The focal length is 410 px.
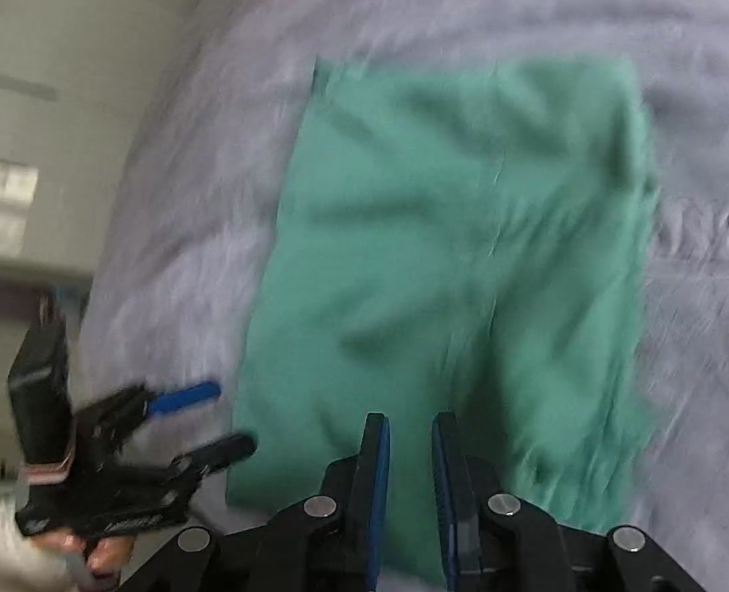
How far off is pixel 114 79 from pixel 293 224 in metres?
1.782

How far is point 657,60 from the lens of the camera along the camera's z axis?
0.568ft

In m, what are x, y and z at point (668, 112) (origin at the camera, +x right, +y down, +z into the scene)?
(0.165, -0.107, 0.167)

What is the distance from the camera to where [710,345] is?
0.135m

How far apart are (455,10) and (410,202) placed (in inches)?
8.17

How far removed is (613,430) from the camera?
0.493ft

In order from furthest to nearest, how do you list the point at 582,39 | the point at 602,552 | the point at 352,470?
the point at 582,39, the point at 352,470, the point at 602,552

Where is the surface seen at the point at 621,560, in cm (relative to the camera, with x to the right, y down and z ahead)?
(4.7, 5.0, 5.4)

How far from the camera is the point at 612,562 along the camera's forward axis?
5.6cm

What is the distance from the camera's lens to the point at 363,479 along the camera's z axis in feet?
0.295

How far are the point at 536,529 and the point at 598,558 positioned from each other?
1.6 centimetres

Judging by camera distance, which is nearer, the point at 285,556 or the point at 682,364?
the point at 285,556

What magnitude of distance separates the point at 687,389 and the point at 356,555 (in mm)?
162

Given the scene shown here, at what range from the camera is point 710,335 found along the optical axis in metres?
0.136

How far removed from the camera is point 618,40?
0.628 ft

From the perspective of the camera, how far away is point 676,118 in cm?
16.3

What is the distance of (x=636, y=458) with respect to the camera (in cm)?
14.6

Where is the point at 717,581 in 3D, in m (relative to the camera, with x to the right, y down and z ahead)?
(0.158, 0.131, 0.099)

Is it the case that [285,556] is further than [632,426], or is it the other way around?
[632,426]

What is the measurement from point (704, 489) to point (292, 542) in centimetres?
17.6

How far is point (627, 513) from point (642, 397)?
5.7 centimetres

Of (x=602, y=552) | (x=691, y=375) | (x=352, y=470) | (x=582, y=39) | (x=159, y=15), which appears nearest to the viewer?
(x=602, y=552)

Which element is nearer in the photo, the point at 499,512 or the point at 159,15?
the point at 499,512
